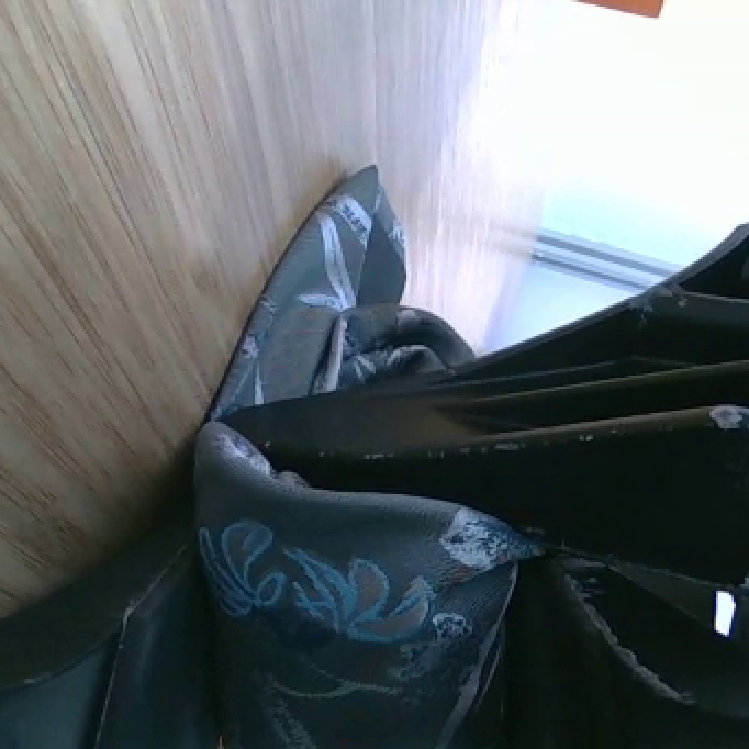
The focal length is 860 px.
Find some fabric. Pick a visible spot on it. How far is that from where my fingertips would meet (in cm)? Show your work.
Where the fingertips would meet: at (362, 507), depth: about 14.9 cm
Fabric: at (359, 600), depth: about 9.9 cm
Ahead = object depth - fingertip depth = 9.9 - 14.9 = -5.0 cm
Right of the fingertips: about 0.0 cm
Down from the fingertips: about 0.5 cm
Total distance = sqrt(ahead^2 + right^2 + down^2) = sqrt((-5.0)^2 + 0.0^2 + 0.5^2) = 5.0 cm
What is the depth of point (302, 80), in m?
0.129
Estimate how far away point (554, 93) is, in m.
0.554
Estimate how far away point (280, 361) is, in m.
0.141
